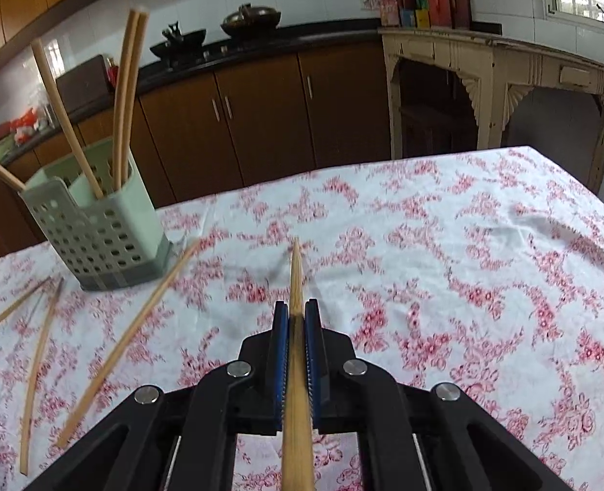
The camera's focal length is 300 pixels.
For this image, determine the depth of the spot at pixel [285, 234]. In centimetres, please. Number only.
31.4

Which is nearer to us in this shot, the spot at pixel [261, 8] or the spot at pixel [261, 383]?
spot at pixel [261, 383]

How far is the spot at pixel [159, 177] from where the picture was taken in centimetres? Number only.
138.7

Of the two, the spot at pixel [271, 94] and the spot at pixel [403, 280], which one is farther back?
spot at pixel [271, 94]

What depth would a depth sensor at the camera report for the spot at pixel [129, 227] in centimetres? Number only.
24.6

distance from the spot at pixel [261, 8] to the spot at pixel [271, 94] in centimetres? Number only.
49.2

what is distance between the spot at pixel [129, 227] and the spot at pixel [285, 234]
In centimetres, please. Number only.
15.8

